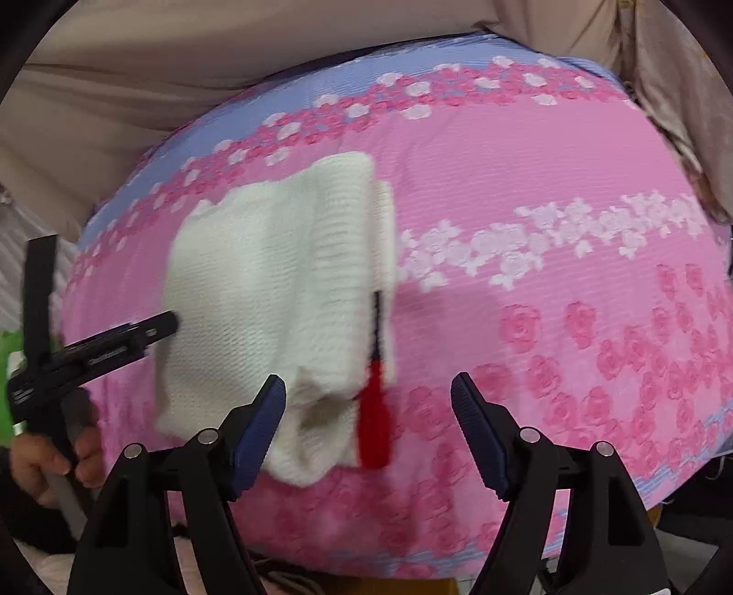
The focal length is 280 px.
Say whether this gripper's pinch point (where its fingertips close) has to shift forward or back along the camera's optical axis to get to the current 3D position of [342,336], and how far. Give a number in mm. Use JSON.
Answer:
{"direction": "forward", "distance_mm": 30}

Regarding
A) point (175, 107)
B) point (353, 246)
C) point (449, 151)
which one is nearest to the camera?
point (353, 246)

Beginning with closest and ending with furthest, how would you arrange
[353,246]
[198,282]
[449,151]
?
1. [353,246]
2. [198,282]
3. [449,151]

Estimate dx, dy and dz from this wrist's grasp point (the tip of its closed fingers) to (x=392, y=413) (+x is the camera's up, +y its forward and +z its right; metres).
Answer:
(-0.042, 0.075, 0.018)

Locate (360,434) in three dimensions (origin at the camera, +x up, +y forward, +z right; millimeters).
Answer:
(-89, 188, -5)

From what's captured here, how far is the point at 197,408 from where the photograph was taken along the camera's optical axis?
0.189 metres

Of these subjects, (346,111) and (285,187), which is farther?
(346,111)

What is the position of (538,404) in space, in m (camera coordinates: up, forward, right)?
(-0.072, 0.178, 0.128)

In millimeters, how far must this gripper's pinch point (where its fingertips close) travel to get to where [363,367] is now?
35

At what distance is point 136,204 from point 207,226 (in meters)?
0.438

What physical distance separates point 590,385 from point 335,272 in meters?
0.212

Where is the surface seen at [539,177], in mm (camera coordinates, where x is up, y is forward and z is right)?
(132, 226, 172)

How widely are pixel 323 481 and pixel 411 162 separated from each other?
1.023 feet

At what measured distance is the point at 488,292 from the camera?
21.3 cm

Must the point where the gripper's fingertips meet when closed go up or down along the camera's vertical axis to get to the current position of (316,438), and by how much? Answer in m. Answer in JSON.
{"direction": "down", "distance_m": 0.053}

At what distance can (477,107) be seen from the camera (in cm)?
27.2

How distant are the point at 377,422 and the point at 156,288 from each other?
350 millimetres

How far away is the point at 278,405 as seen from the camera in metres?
0.103

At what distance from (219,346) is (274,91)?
1.680 ft

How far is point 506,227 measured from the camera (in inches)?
8.73

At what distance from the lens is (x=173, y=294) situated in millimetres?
208

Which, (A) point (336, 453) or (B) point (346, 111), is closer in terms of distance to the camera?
(A) point (336, 453)

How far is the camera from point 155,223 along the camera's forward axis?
0.377m

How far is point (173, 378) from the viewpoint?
196 millimetres

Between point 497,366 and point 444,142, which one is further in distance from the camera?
point 444,142

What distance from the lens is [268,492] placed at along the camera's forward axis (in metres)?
0.205

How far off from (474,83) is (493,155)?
0.159 meters
